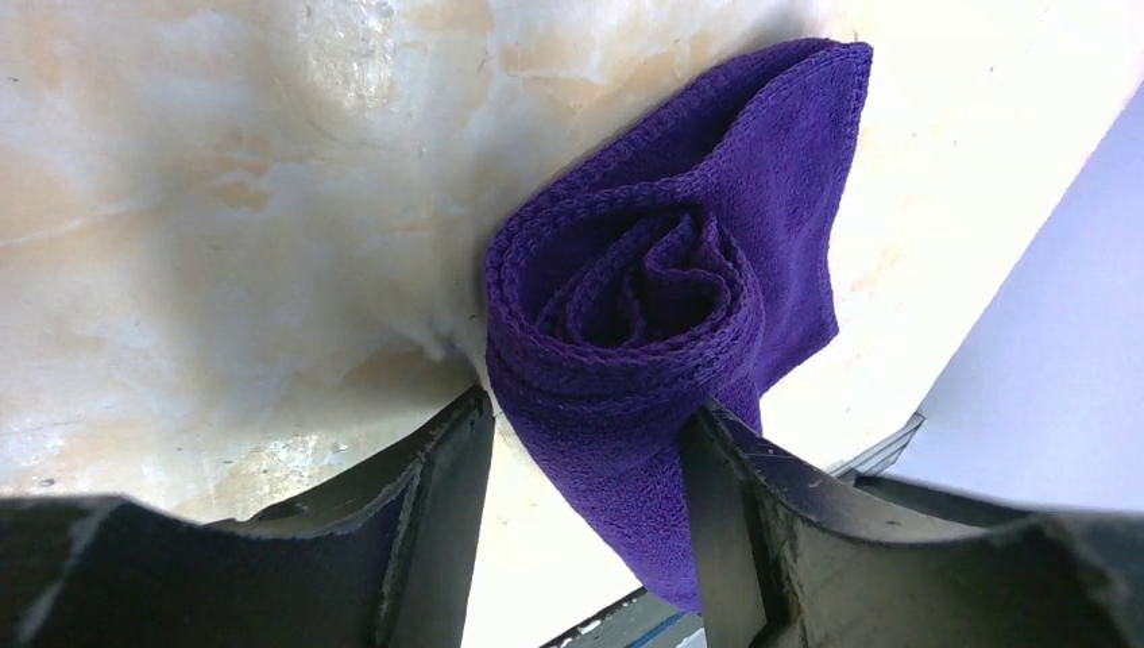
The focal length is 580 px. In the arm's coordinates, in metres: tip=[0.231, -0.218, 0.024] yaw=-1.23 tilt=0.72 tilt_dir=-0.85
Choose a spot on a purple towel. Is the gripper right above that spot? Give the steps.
Purple towel: pixel (661, 300)
Spot straight below the gripper: (581, 399)
Error right in the image ≈ 0.014 m
Error up in the image ≈ 0.030 m
Image right, in the arm's axes = (cos(yaw), sin(yaw)) = (cos(-1.23), sin(-1.23)) = (0.334, -0.942)
Image up, in the arm's axes = (-sin(yaw), cos(yaw)) = (0.942, 0.334)
Move = error right × image right + error up × image up = 0.014 × (0.334, -0.942) + 0.030 × (0.942, 0.334) = (0.033, -0.003) m
Target = tip + move = (0.231, -0.218) + (0.033, -0.003) = (0.264, -0.221) m
Distance to move = √(0.033² + (-0.003)²) = 0.033 m
Lined up (within 0.02 m)? 0.033 ≥ 0.02, so no
